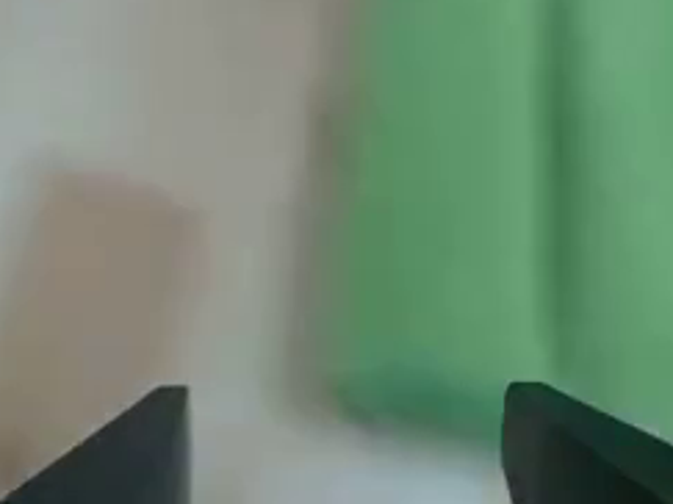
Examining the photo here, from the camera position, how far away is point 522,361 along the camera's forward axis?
19.0cm

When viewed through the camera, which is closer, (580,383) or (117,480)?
(117,480)

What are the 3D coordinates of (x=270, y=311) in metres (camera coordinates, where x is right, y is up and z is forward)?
(-0.014, -0.012, 0.179)

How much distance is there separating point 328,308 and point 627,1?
111mm

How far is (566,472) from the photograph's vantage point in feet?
0.30

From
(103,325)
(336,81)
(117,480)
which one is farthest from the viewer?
(336,81)

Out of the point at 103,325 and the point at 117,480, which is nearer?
the point at 117,480

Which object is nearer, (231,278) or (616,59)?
(231,278)

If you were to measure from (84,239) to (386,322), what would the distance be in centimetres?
6.3

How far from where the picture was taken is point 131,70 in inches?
7.35

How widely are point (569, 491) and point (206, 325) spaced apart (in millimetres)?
98

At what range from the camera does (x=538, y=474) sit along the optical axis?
0.316 ft

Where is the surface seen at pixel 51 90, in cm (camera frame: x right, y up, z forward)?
(-5.9, 3.3, 18.1)

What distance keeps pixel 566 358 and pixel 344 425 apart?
0.166 ft

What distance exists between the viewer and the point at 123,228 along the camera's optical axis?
0.18 meters

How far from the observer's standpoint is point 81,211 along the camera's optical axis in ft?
0.57

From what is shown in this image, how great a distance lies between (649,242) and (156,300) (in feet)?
0.36

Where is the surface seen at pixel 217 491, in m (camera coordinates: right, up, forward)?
(-0.022, -0.045, 0.166)

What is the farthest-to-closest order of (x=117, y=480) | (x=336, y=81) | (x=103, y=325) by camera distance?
1. (x=336, y=81)
2. (x=103, y=325)
3. (x=117, y=480)

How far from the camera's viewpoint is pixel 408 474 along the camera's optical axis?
0.18 m

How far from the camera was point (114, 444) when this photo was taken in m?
0.08

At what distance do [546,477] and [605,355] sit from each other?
4.17 inches

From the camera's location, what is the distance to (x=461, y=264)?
193mm
